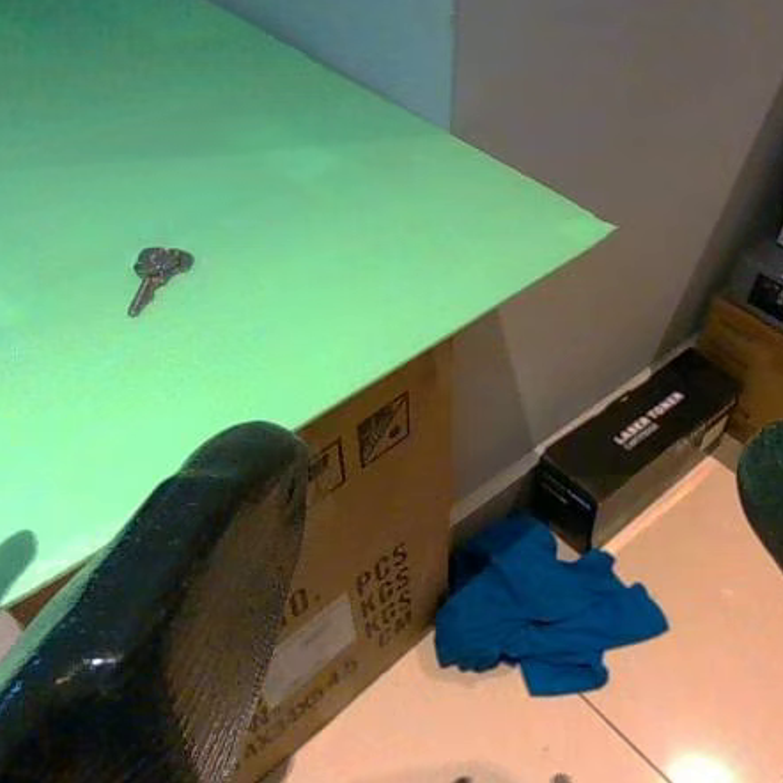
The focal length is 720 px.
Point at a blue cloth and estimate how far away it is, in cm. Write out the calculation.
Position in the image: (546, 604)
Edges: (529, 692), (573, 559)
Size in pixels = sqrt((573 - 529)**2 + (692 - 559)**2) = 140 px
Real size ~ 16.6 cm
Distance = focal length * real size / size in pixels = 720 * 16.6 / 140 = 85.4 cm
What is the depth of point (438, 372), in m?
0.53
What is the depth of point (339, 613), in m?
0.63
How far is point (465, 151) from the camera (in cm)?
47.8
